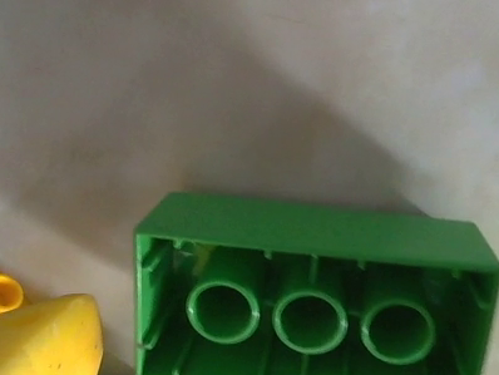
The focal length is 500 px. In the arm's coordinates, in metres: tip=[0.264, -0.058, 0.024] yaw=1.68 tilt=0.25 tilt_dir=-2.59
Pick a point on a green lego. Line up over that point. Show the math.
Green lego: at (314, 309)
Spot straight below the gripper: (304, 319)
Gap right in the image ≈ 0.002 m
Gap up in the image ≈ 0.003 m
Image right, in the arm's axes = (cos(yaw), sin(yaw)) = (cos(1.68), sin(1.68)) = (-0.109, 0.994)
Image up, in the arm's axes = (-sin(yaw), cos(yaw)) = (-0.994, -0.109)
Move = gap right · image right + gap up · image up = 0.002 · (-0.109, 0.994) + 0.003 · (-0.994, -0.109) = (-0.003, 0.002) m
Goal = tip + move = (0.264, -0.058) + (-0.003, 0.002) = (0.261, -0.056) m
Distance to move = √((-0.003)² + 0.002²) = 0.004 m
Lined up to begin with (within 0.02 m)? 0.004 < 0.02, so yes
